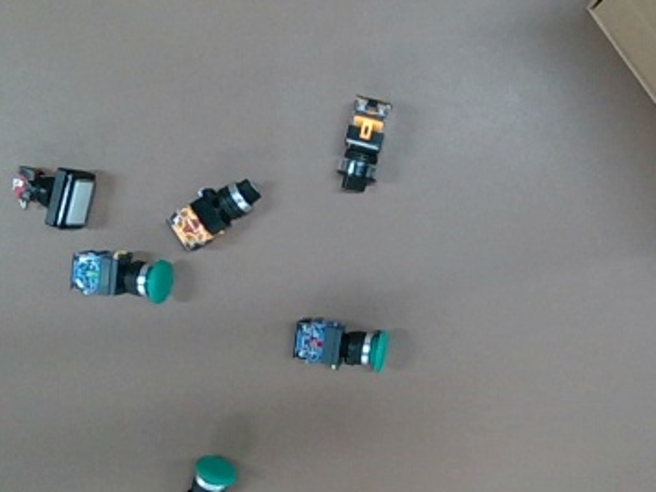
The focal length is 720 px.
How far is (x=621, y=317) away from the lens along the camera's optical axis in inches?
23.92

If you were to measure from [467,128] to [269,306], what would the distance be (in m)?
0.234

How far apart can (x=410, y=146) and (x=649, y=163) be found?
8.19 inches

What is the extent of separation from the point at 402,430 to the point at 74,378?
1.000 ft

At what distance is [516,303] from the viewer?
0.619 meters

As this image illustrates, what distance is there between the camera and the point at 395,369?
638 millimetres

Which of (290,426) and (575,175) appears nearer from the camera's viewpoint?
(575,175)

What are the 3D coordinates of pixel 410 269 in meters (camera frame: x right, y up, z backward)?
(0.073, -0.021, -0.629)

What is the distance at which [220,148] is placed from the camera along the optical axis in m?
0.642

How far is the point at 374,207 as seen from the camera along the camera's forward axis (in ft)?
2.062

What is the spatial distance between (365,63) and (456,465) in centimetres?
36.7

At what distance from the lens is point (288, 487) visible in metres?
0.661

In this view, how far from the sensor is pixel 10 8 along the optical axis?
2.151 feet

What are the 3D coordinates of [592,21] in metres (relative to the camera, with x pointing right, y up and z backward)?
(0.222, 0.189, -0.591)

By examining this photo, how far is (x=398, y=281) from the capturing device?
631 mm

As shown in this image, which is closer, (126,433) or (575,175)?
(575,175)

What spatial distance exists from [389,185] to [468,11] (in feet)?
0.522

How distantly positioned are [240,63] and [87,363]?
0.996ft

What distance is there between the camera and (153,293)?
630 millimetres

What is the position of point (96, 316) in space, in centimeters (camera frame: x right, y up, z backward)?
(-20.7, -6.4, -67.0)

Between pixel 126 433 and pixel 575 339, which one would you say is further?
pixel 126 433
